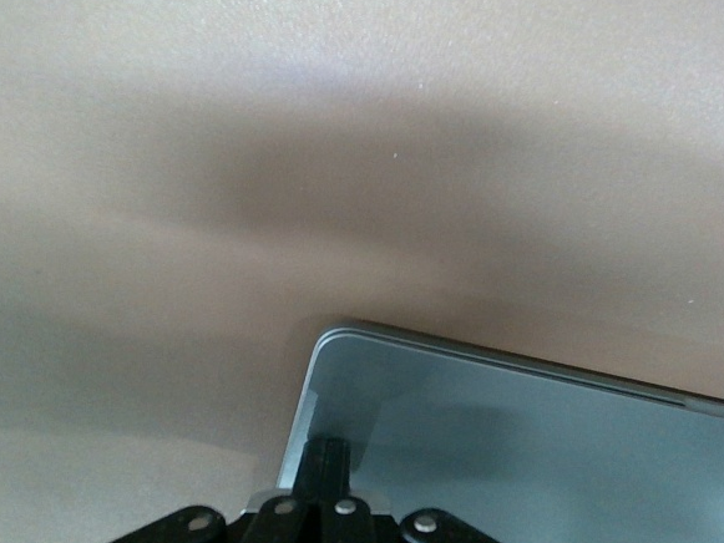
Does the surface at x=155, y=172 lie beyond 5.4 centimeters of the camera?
yes

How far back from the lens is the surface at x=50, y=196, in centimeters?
13 centimeters

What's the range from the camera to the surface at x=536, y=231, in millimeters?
139 millimeters

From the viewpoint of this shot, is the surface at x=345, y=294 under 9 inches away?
yes

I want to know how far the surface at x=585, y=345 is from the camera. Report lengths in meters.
0.16 meters

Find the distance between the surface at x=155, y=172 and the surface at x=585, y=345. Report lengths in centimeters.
14 centimeters

